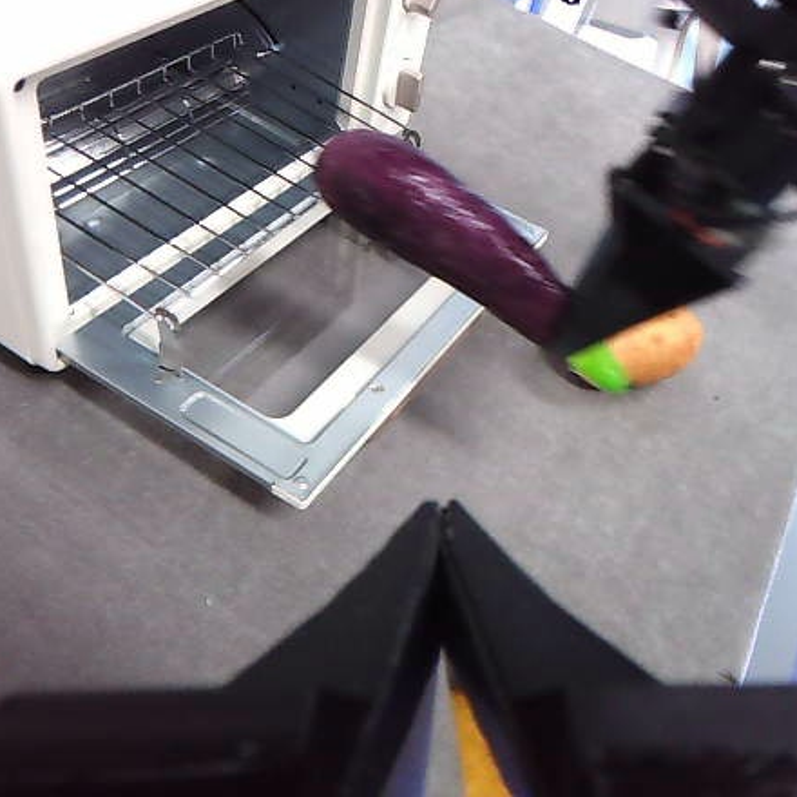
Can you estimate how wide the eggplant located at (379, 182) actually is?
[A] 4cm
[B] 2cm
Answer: [A]
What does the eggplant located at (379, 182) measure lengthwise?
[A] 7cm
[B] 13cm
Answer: [B]
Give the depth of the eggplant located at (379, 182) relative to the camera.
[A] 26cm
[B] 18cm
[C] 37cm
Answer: [C]
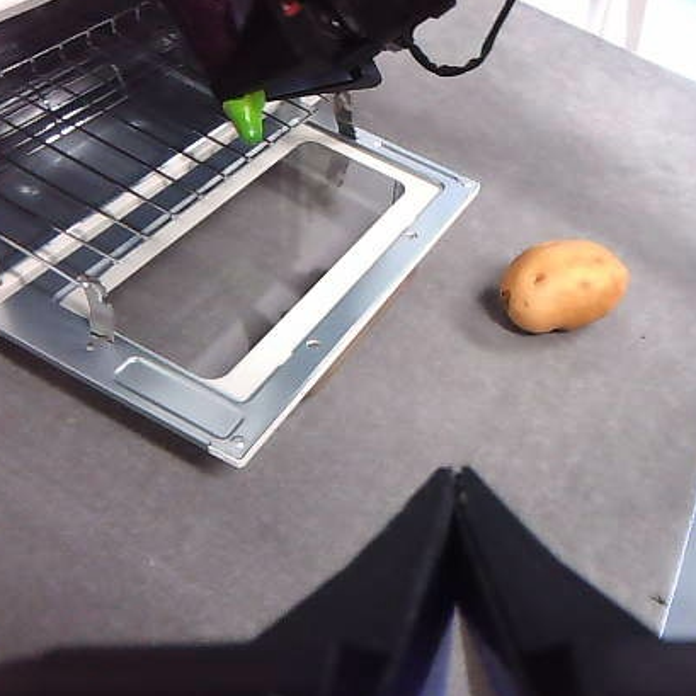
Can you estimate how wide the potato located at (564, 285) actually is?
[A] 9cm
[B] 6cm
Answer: [B]
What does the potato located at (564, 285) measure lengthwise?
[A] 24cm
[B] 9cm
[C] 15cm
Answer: [B]
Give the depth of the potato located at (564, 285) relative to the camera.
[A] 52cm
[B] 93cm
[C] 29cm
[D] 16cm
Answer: [A]
